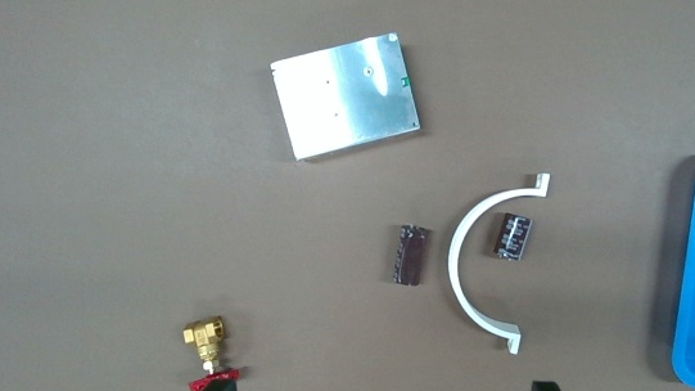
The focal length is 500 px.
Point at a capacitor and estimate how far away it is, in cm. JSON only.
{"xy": [514, 236], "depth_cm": 52.8}
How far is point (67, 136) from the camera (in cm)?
52.4
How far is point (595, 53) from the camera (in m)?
0.544
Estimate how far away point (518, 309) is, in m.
0.567
